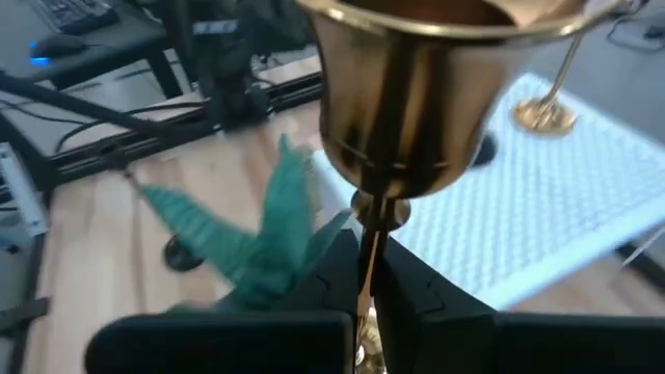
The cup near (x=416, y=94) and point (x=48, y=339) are 57.4 cm apart.
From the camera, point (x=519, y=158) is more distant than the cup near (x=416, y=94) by 29.9 cm.
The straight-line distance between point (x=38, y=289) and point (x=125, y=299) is 14.1 cm.
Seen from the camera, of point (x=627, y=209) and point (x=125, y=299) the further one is point (x=125, y=299).
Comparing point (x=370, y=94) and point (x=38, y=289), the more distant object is point (x=38, y=289).
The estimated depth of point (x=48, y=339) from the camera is 43.2 cm.
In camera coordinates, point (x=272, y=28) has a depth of 38.0 cm.
